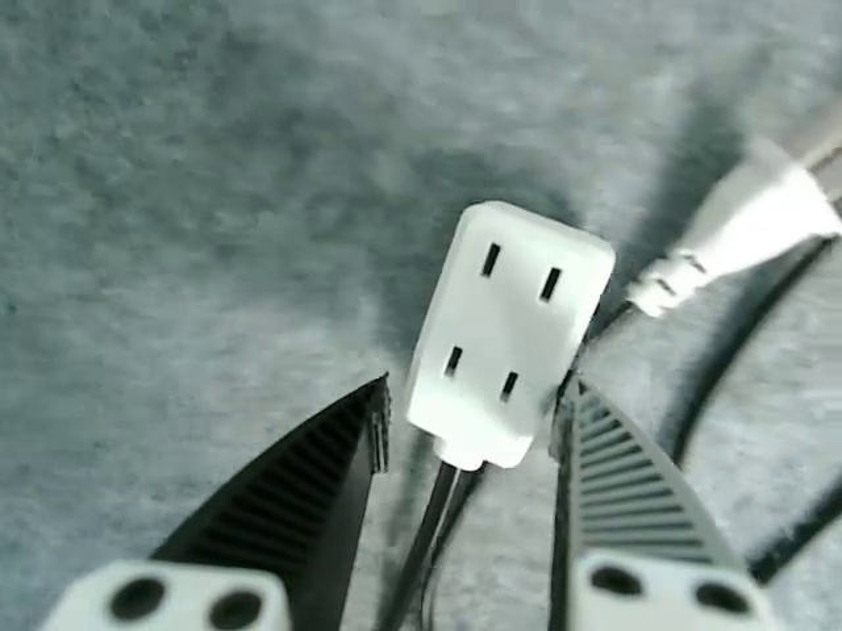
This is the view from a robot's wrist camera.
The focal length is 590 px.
To grasp the white corded block at pixel column 524, row 276, the gripper must open about 0.032 m.
Tip to tip, the white corded block at pixel column 524, row 276 measures about 0.058 m.
